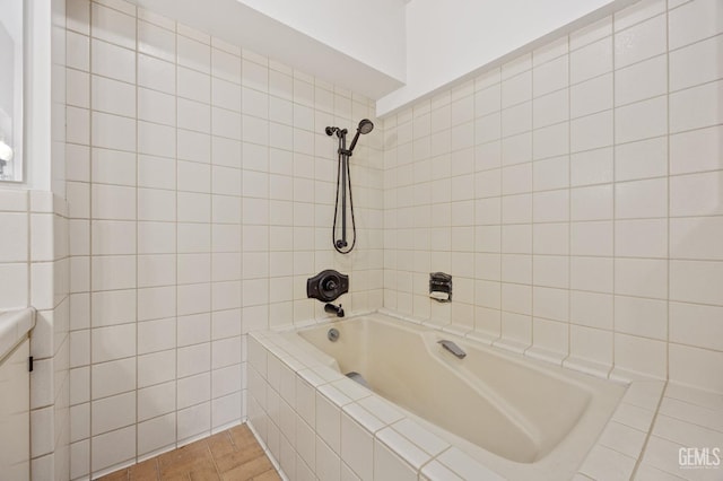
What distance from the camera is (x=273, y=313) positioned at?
5.13 feet

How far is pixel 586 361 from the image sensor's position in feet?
3.69

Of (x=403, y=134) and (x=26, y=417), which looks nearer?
(x=26, y=417)

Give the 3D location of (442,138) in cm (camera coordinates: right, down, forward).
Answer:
(48, -60, 166)

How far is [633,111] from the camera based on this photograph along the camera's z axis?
103 cm

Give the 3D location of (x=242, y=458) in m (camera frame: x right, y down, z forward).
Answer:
(-0.51, 0.94, 1.21)

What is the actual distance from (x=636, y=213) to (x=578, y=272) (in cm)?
29

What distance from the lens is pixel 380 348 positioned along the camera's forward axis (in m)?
1.75

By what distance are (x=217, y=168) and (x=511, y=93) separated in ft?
4.86

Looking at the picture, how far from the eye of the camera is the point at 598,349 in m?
1.11

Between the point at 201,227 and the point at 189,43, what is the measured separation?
2.85ft

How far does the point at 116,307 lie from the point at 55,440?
453 mm

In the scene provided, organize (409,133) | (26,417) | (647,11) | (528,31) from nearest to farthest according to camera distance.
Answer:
(26,417) → (647,11) → (528,31) → (409,133)

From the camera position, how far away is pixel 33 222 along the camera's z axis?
33.1 inches

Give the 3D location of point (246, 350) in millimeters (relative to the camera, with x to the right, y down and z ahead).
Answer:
(-597, 573, 1467)

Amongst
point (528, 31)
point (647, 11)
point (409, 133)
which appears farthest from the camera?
point (409, 133)

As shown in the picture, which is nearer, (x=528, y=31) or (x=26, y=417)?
(x=26, y=417)

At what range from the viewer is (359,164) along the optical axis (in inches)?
75.6

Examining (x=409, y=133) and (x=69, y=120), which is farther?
(x=409, y=133)

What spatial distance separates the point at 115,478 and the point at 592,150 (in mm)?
2290

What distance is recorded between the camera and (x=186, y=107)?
132cm

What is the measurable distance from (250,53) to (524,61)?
1376mm

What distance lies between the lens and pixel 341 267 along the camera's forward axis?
6.06ft
